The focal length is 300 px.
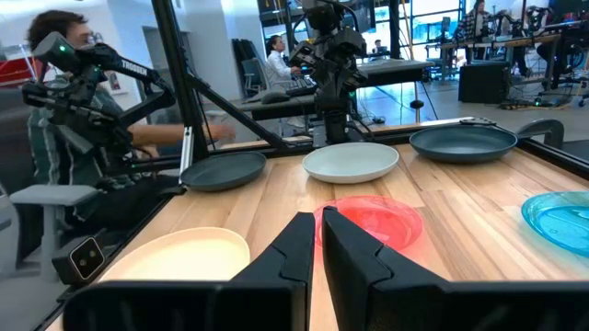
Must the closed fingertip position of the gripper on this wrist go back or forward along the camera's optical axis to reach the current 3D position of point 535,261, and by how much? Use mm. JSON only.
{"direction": "forward", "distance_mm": 210}

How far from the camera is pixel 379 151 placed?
0.647 meters

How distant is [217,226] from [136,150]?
20.86 inches

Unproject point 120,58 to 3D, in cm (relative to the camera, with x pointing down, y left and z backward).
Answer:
(-29.3, 46.6, -79.7)

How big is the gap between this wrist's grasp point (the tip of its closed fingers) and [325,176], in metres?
0.448

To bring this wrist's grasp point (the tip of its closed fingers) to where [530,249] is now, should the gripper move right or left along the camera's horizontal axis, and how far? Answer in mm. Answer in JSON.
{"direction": "right", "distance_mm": 261}

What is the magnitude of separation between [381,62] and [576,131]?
2.777m

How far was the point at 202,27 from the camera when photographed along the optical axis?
501.9 cm

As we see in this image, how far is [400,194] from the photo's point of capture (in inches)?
19.51

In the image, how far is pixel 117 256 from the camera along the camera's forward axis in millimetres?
445

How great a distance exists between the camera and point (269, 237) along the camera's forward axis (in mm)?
432

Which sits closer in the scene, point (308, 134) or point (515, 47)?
point (308, 134)

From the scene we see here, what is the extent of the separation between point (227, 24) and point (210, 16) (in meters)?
0.313

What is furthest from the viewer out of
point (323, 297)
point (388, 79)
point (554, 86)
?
point (554, 86)

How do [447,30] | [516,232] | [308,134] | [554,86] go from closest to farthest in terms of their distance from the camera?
[516,232]
[308,134]
[554,86]
[447,30]

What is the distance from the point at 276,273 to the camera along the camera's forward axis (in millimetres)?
61

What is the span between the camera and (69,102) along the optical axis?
70.3 centimetres

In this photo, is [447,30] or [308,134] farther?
[447,30]

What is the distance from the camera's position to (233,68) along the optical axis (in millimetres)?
5181

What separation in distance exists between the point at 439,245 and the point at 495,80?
15.637 ft

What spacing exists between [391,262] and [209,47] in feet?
18.512

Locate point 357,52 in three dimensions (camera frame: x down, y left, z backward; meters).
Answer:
(-0.233, -0.132, -0.607)

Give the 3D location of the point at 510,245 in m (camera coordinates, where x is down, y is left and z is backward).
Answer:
(0.092, -0.257, -0.348)

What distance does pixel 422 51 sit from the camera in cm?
496.2

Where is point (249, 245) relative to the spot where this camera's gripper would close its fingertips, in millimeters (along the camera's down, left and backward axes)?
(93, 71, -311)

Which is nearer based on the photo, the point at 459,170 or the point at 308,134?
the point at 459,170

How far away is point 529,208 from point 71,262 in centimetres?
60.7
